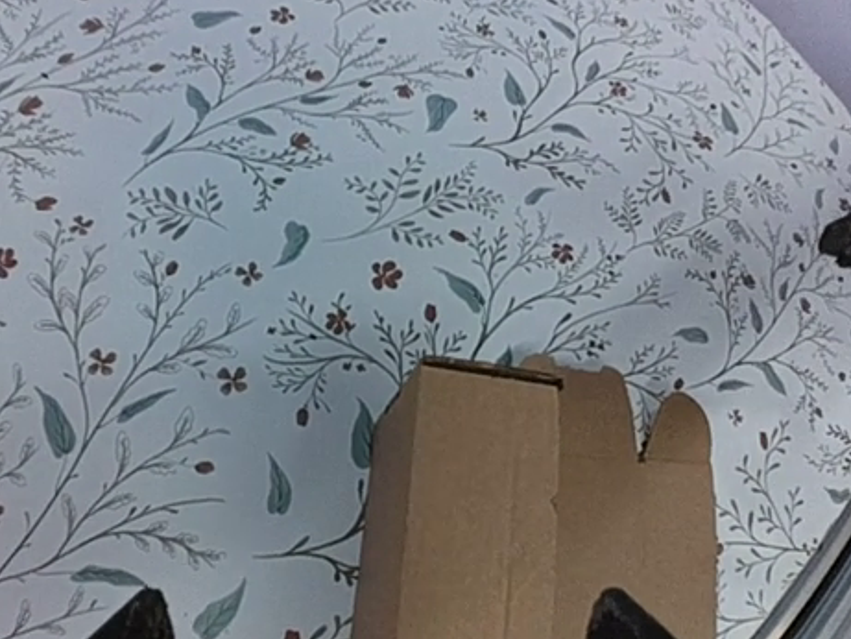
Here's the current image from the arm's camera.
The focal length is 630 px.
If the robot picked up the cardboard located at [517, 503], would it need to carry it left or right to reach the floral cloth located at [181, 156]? Left.
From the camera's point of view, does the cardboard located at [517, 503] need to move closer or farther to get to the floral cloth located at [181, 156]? Farther.
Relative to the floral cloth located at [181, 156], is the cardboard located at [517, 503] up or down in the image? Down.
